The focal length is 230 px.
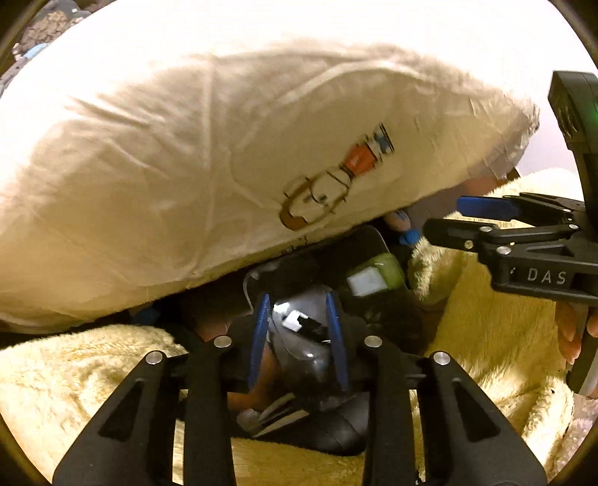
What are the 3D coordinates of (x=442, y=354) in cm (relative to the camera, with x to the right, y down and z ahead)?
(5.1, 4.0, 6.3)

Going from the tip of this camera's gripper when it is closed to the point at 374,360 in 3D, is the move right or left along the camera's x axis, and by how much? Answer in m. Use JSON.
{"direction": "right", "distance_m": 0.025}

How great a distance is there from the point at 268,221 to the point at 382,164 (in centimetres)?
11.9

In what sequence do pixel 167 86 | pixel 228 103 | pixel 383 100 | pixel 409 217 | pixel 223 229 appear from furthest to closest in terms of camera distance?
pixel 409 217 → pixel 223 229 → pixel 383 100 → pixel 228 103 → pixel 167 86

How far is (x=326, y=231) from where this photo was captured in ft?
0.941

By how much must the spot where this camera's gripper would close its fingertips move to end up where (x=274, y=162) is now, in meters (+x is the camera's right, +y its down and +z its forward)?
(-0.016, -0.086, 0.011)

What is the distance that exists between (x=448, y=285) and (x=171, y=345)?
1.426 ft

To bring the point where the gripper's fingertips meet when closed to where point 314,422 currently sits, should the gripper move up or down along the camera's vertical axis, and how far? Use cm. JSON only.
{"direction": "down", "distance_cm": 17.4}

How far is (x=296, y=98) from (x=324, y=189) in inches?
4.00

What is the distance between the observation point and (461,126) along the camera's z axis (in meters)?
0.177

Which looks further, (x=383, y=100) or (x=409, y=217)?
(x=409, y=217)

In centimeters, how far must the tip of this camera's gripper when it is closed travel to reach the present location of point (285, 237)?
11.8

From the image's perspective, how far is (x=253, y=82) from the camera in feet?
0.295

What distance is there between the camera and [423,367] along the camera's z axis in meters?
0.064

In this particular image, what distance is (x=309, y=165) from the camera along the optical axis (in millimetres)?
160

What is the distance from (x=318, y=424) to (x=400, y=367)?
0.220 meters

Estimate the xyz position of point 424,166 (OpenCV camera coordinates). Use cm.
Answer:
(14.6, -8.7, 23.2)

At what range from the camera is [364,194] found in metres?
0.240

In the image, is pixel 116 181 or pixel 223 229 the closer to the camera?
pixel 116 181

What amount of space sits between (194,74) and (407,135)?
0.562 ft

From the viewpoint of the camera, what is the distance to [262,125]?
11.2 cm

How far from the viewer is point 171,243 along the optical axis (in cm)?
15.9

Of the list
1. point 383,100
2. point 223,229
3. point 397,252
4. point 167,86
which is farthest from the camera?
point 397,252

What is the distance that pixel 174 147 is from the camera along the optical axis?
0.098 meters

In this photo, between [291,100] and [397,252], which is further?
[397,252]

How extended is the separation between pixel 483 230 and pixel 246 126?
0.449ft

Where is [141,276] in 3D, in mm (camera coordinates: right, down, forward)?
(-147, 33, 175)
